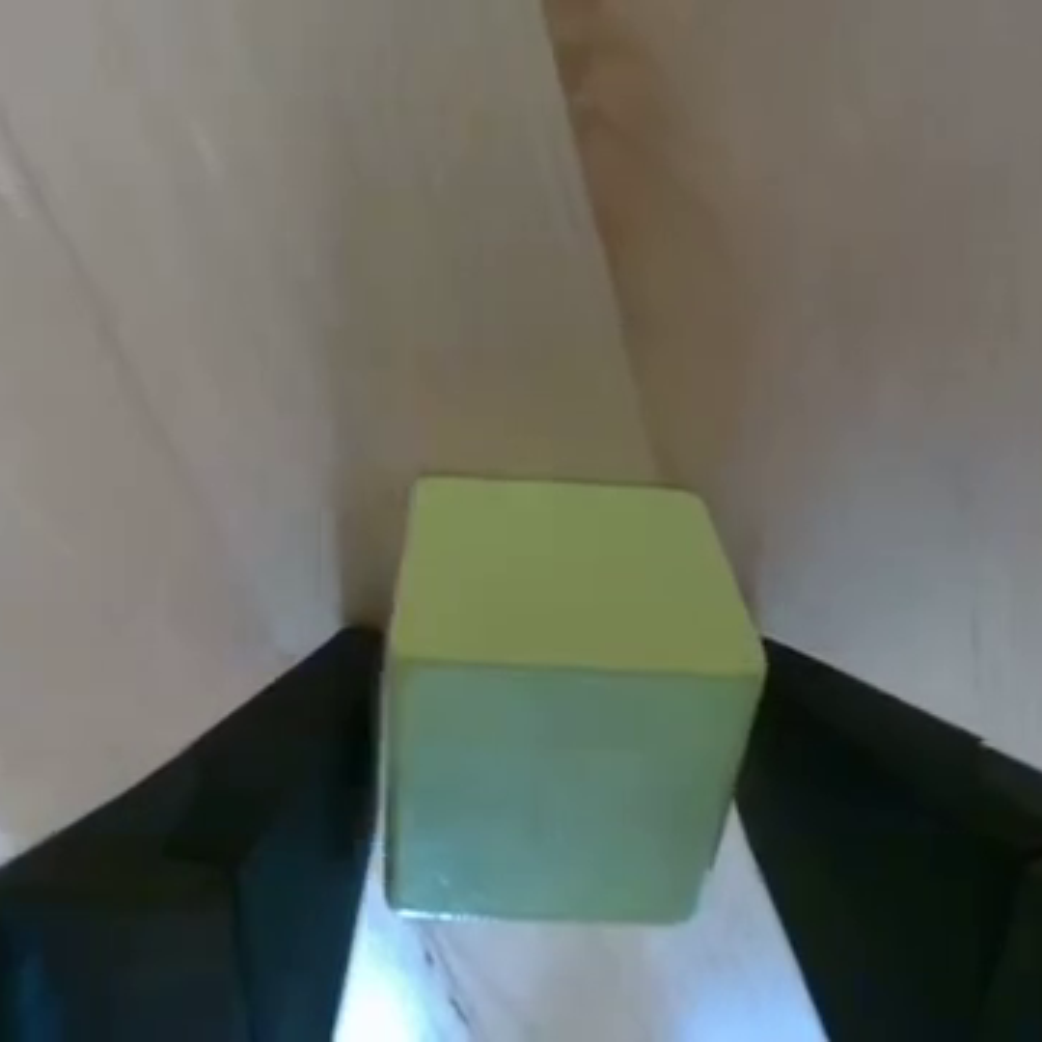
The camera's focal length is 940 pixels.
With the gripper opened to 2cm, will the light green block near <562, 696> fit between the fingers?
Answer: no
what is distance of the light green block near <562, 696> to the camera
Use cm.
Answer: 7.9
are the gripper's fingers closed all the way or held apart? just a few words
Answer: held apart by the block
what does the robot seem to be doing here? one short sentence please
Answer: it seems to be gripping a green block over a wooden surface.
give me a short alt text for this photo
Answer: green block between black gripper fingers
